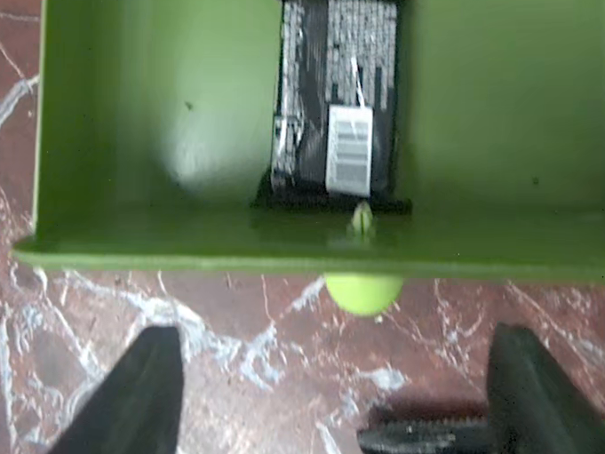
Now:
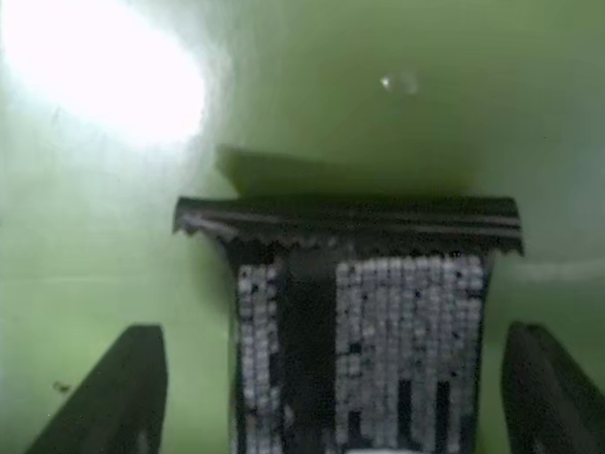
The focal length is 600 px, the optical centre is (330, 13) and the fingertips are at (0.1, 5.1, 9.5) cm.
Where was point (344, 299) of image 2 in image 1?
[332, 17]
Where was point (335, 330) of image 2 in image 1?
[327, 34]
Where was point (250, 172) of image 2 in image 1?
out of view
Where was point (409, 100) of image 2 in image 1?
out of view
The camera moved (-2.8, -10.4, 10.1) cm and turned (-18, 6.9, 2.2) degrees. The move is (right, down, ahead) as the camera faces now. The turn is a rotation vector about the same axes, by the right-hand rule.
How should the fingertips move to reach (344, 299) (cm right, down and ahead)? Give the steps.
In image 1: (332, 17)
Lens distortion: small
With the camera's turn undone = (332, 17) rotated by (18, -6.9, -2.2) degrees = (253, -177)
Parallax in y = -177 − 299 = -476 px
Pixels from centre = -177 − 13 = -190 px
Depth = (focal length × move down − pixels from centre × move ahead) ÷ parallax = (600 × (-10.4) − (-190) × 10.1) ÷ (-476) = (-6240 − (-1919)) ÷ (-476) = -4321 ÷ (-476) = 9.1 cm
Right of the camera ≈ 0.2 cm
Down from the camera ≈ 4.0 cm
From the fingertips = (right, down, depth) − fingertips = (0.2, 4.0, 9.1) − (0.1, 5.1, 9.5) = (0.1, -1.1, -0.4) cm
Would the fingertips close on that exact spot? maybe
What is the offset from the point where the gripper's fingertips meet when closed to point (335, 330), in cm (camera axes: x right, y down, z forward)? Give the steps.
In image 1: (327, 34)
Lens distortion: small
With the camera's turn undone = (327, 34) rotated by (18, -6.9, -2.2) degrees = (249, -158)
Parallax in y = -158 − 330 = -488 px
Pixels from centre = -158 − 13 = -171 px
Depth = (focal length × move down − pixels from centre × move ahead) ÷ parallax = (600 × (-10.4) − (-171) × 10.1) ÷ (-488) = (-6240 − (-1727.1)) ÷ (-488) = -4512.9 ÷ (-488) = 9.2 cm
Right of the camera ≈ 0.1 cm
Down from the camera ≈ 4.6 cm
From the fingertips = (right, down, depth) − fingertips = (0.1, 4.6, 9.2) − (0.1, 5.1, 9.5) = (0.0, -0.5, -0.3) cm
Would the fingertips close on that exact spot? yes
